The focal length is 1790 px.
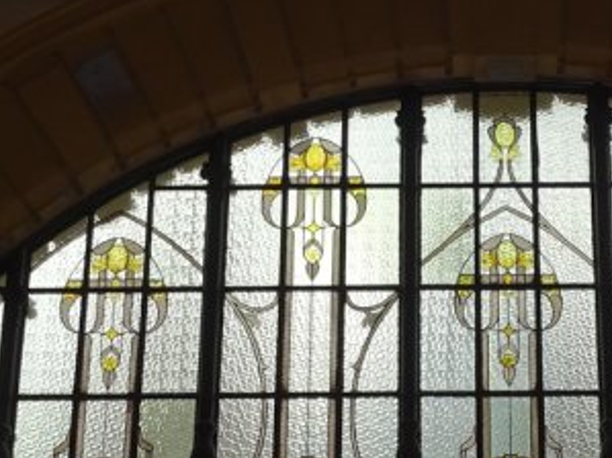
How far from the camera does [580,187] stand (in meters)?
13.0

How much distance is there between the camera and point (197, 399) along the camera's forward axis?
12373 mm

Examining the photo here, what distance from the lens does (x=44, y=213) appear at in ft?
42.7

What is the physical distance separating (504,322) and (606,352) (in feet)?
2.49

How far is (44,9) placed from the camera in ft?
41.5

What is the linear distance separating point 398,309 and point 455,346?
0.50 metres

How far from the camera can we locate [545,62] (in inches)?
519

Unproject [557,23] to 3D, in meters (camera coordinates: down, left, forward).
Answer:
(-1.50, -1.83, 12.93)

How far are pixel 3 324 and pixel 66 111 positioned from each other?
1.57 meters

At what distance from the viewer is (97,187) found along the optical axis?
1319 cm

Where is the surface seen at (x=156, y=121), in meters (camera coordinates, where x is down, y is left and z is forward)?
(-0.77, 1.07, 12.98)

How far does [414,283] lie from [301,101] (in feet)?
5.68

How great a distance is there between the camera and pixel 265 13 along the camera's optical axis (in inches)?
509

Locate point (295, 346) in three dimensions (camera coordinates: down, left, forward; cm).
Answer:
(83, 7, 1256)

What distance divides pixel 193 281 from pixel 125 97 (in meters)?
1.39

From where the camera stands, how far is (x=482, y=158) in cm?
1317

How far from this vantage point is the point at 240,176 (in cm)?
1331

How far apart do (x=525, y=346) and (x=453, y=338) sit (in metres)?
0.51
